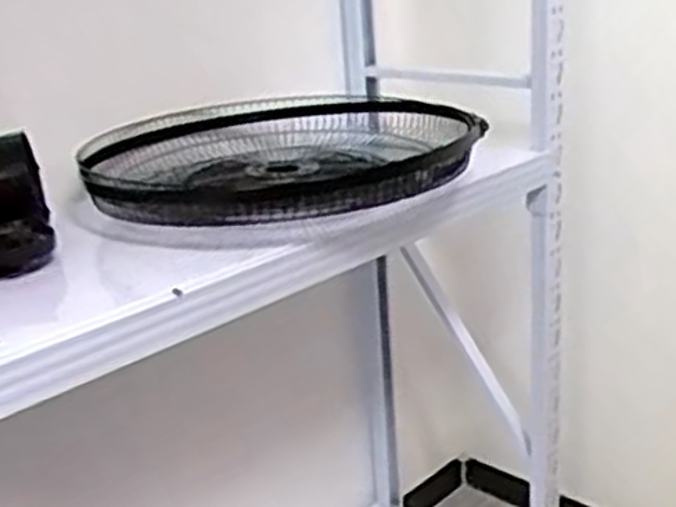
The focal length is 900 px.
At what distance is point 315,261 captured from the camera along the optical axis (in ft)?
3.291

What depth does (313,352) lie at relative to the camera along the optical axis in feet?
4.983

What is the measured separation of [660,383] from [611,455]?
0.180 m

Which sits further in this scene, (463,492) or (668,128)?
(463,492)

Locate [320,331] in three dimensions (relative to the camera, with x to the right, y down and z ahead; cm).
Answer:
(-2.9, 13.0, 149.1)

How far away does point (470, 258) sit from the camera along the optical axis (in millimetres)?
1683

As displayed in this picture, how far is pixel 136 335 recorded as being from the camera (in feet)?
2.797

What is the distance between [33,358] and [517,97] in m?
0.821

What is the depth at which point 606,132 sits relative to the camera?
172.6 centimetres

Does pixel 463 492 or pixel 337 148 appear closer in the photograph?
pixel 337 148

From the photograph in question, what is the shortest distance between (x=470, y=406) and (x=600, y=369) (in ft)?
0.972

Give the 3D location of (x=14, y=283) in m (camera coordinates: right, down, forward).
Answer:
(-0.335, 0.031, 0.939)

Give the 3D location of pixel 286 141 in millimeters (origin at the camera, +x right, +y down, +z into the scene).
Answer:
(-79, -169, 1359)

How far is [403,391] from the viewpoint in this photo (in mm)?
1977

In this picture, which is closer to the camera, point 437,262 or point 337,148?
point 337,148

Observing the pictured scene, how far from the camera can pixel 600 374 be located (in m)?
1.874

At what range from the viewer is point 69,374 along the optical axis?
0.806 m

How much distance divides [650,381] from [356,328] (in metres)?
0.695

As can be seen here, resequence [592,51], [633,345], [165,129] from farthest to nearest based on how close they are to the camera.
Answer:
[633,345], [592,51], [165,129]

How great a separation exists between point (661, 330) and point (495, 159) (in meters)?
0.823

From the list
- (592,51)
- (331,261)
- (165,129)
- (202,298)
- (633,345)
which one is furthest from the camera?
(633,345)

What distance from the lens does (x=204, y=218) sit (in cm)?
95.3

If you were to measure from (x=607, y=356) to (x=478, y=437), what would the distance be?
1.145 ft
